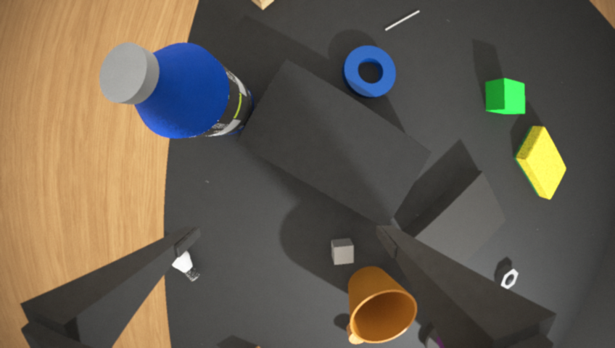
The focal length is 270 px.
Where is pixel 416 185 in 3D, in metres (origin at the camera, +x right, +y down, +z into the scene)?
(0.148, 0.016, 0.348)

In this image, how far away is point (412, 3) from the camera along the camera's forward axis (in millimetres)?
307

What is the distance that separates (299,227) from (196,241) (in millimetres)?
144

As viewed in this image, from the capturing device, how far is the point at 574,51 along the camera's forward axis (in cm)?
32.5

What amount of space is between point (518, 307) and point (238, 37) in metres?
0.358

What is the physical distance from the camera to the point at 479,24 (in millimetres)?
314

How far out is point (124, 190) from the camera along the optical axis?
1.074 metres

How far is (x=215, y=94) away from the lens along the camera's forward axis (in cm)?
16.6

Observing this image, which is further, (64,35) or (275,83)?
(64,35)

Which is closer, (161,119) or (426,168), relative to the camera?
(161,119)

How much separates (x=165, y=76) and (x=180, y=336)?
1.422ft

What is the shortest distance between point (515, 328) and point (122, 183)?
1376 mm

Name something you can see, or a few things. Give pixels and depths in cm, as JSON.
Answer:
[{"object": "bottle", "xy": [177, 90], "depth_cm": 13.6}, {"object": "box", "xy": [333, 143], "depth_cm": 28.1}, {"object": "block", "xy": [342, 251], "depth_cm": 33.0}, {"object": "cup", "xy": [380, 309], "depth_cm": 34.3}, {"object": "bulb", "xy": [186, 266], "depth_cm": 32.6}]

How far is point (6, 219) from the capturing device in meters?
1.048

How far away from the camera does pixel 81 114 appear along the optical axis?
1.002 meters

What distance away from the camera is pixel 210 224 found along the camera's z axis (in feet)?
1.120

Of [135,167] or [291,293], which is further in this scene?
[135,167]

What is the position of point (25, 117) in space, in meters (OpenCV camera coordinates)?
(-1.690, -0.336, 0.966)
